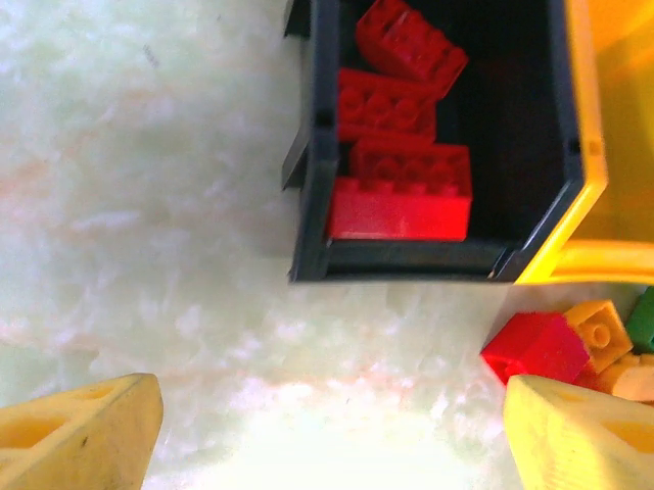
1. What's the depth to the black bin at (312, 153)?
14.2 centimetres
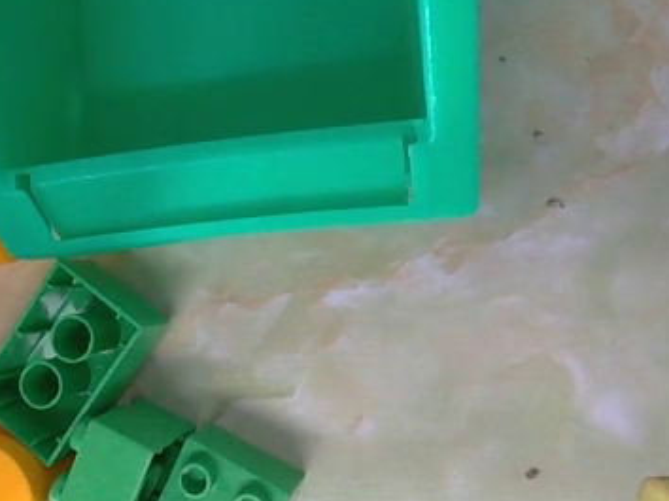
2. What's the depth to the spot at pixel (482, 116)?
20.3 centimetres
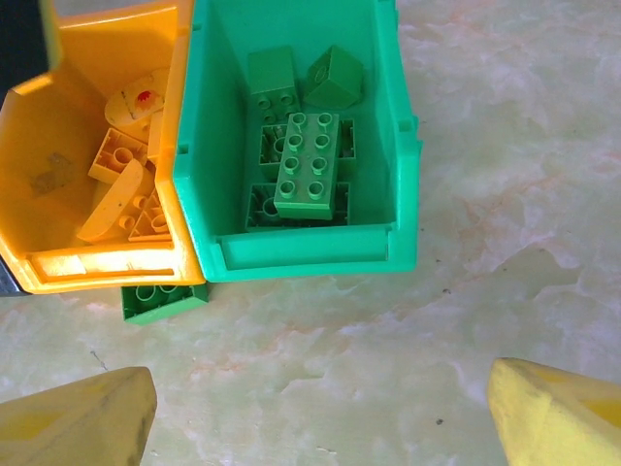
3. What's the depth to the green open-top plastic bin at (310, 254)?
20.3 centimetres
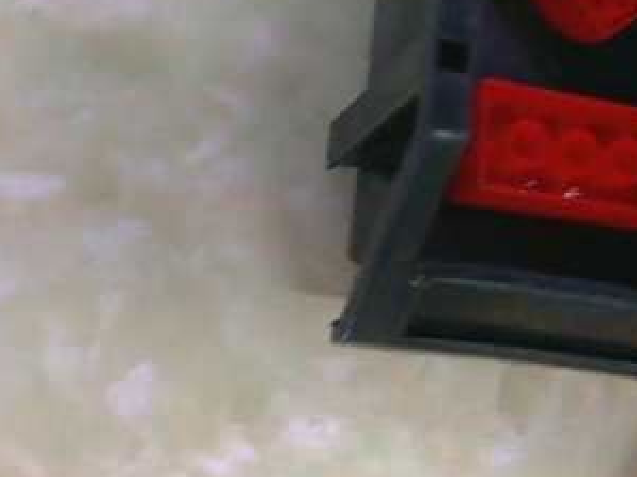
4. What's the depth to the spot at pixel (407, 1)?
21.8 centimetres
